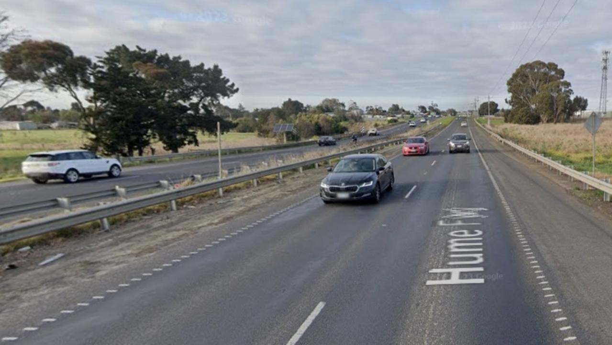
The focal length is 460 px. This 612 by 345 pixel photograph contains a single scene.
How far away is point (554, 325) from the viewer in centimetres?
481

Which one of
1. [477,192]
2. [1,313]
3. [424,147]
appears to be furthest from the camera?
[424,147]

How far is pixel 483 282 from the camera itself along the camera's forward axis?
248 inches

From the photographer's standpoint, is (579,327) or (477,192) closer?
(579,327)

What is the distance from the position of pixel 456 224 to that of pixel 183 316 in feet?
22.3

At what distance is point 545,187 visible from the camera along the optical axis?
1605 cm

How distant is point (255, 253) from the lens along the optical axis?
816 cm

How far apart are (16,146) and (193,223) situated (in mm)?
47487

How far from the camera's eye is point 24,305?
6004mm

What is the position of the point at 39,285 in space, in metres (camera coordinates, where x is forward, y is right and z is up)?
(6.84, -3.98, -1.69)

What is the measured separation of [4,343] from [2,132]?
8937 cm

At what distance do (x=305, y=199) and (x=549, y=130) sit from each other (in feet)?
187

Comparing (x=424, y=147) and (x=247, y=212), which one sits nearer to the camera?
(x=247, y=212)

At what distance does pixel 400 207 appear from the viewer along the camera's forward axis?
12602mm

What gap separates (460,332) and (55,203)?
9.83m

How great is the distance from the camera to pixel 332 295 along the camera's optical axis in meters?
5.90

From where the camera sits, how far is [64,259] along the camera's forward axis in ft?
27.1

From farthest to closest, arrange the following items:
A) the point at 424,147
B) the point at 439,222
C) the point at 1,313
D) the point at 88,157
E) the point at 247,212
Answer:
the point at 424,147, the point at 88,157, the point at 247,212, the point at 439,222, the point at 1,313

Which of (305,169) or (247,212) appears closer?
(247,212)

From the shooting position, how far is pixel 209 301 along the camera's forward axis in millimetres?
5859

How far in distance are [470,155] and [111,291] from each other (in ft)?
98.2

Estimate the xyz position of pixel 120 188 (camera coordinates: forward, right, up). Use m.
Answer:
(12.50, -5.08, -0.43)

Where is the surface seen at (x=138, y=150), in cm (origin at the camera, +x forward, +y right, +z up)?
(4275, -1566, 204)
